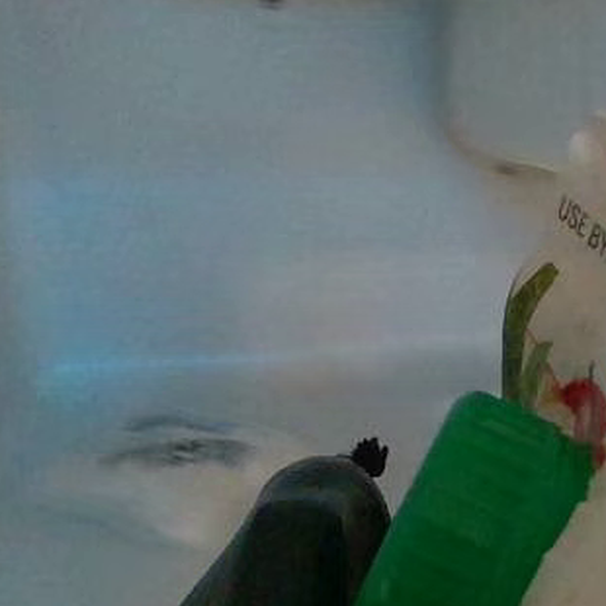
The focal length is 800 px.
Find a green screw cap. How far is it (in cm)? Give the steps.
Location: (462, 556)
Edge pixels: (392, 523), (527, 590)
Size in the image = sqrt((527 - 392)**2 + (590 - 523)**2) = 151 px
Actual size ~ 1.3 cm
Depth = focal length * actual size / size in the image = 800 * 1.3 / 151 = 6.9 cm
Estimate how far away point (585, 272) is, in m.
0.08
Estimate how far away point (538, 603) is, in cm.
6.5
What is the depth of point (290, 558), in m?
0.07
